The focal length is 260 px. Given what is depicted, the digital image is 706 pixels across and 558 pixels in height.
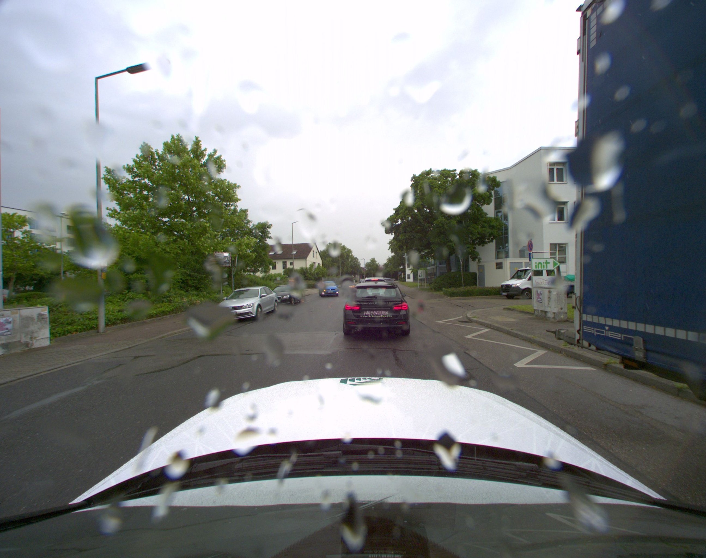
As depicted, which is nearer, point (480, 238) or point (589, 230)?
point (589, 230)

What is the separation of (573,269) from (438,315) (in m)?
9.30

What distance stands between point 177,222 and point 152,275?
15.9 feet

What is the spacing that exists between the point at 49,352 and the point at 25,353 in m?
0.44

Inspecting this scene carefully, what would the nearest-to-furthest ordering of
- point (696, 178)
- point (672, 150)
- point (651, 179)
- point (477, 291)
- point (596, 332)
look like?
point (696, 178) < point (672, 150) < point (651, 179) < point (596, 332) < point (477, 291)

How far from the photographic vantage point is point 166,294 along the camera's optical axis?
43.3 feet

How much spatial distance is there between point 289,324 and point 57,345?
6072mm

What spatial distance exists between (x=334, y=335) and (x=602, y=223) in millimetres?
5251

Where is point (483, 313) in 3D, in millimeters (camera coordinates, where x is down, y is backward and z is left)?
(1532, -11492, -5439)

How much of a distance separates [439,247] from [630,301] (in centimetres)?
2287

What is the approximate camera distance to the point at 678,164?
155cm

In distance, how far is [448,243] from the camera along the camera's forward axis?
77.2 feet

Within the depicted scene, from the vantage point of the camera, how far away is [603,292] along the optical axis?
201 cm

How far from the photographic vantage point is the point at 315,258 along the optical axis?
208 feet

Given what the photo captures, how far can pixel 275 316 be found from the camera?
11.8m

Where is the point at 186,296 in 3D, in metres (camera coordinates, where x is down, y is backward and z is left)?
(1.02, -14.43, 9.35)

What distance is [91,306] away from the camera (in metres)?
9.62

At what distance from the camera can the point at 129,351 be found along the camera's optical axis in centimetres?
653

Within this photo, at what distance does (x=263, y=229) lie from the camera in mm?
27182

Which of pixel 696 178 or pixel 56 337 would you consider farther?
pixel 56 337

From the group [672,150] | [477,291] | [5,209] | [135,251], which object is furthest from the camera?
[477,291]

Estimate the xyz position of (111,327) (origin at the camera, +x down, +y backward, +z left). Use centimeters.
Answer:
(171, -904, 844)
